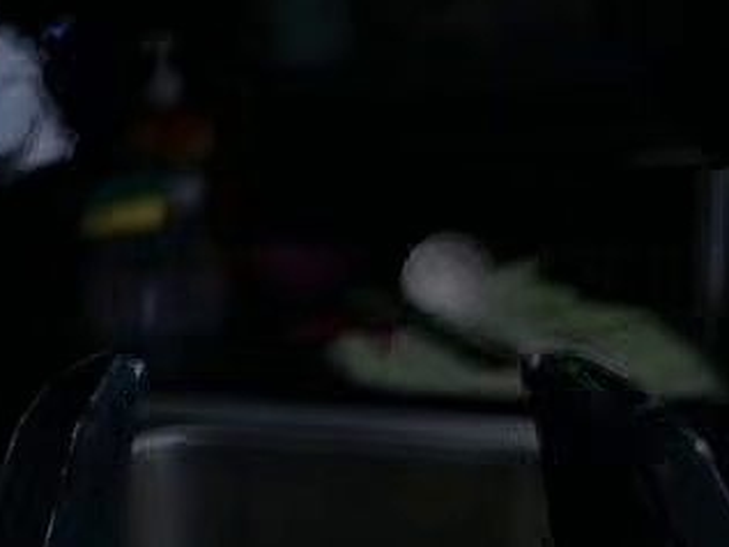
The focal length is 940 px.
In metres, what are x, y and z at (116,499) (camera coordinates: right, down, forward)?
(-0.024, 0.022, 0.089)

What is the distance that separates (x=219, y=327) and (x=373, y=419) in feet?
0.76

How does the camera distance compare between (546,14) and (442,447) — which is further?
(546,14)

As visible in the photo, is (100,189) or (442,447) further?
(100,189)

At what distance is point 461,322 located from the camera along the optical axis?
0.74m

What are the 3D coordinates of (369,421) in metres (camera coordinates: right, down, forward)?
(0.002, 0.101, 0.641)

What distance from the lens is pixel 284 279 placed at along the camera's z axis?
31.41 inches

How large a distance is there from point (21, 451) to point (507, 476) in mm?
554

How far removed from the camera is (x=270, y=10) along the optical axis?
0.90 meters

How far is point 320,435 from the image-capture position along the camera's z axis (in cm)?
64.2

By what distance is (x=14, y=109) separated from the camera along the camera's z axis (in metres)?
0.38

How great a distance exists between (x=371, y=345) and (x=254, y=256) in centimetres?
16.5

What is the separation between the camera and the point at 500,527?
613mm

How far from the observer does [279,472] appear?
2.113 ft

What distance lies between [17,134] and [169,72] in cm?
49.6

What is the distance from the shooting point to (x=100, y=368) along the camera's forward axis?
3.71 inches
